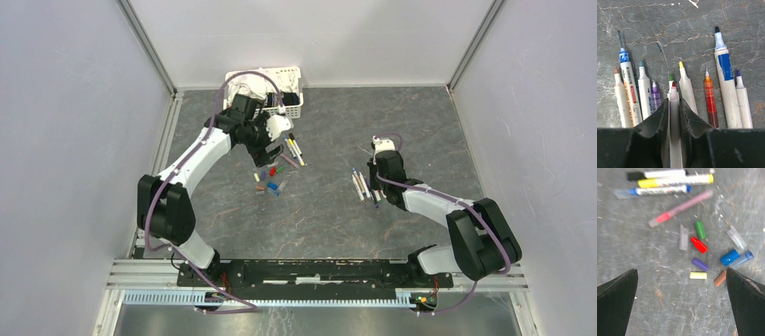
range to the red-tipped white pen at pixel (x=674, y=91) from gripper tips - 1.0 centimeters
